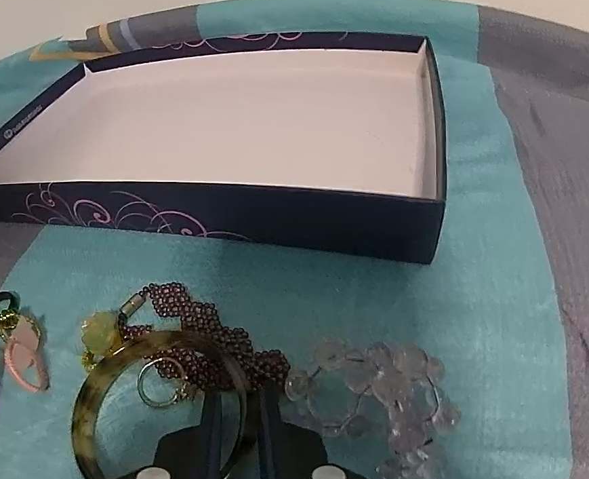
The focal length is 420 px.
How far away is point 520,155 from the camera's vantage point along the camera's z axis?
0.20 m

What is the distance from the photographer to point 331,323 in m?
0.14

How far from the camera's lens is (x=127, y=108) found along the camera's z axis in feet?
0.95

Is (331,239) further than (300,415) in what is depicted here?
Yes

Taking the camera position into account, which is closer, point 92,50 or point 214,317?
point 214,317

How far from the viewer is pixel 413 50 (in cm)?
26.6

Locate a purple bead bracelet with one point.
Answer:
[199, 317]

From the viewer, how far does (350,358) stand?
12.8 cm

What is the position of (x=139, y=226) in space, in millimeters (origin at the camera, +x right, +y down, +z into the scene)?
(-72, -7, 185)

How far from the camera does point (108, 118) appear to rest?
28.4cm

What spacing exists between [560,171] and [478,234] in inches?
3.17

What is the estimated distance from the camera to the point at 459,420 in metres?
0.11

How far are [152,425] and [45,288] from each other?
9.6cm

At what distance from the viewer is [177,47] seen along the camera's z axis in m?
0.31

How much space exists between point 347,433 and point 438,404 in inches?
1.18

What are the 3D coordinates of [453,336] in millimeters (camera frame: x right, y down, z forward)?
(55, 31, 133)

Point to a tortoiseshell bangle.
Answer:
(88, 411)

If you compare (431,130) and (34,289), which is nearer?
(34,289)

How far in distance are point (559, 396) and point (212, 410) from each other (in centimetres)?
11.2
